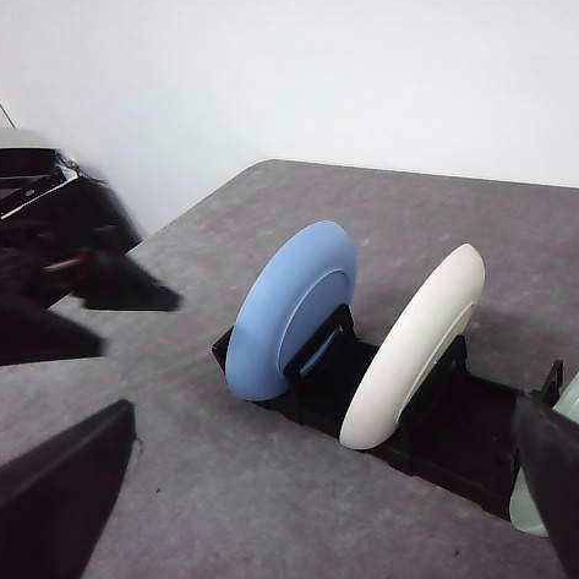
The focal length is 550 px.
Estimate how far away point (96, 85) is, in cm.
135.0
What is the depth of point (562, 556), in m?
0.10
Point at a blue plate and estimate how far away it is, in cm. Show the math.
Pixel: (307, 279)
Edges: (231, 388), (344, 233)
Apparent size = sqrt((344 - 231)^2 + (388 - 233)^2) = 192 px
Actual size: about 18.3 cm
Distance from the camera = focal length * actual size / apparent size = 550 * 18.3 / 192 = 52.4 cm
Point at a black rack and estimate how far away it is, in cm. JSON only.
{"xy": [454, 441], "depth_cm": 49.6}
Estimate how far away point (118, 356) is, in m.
0.76
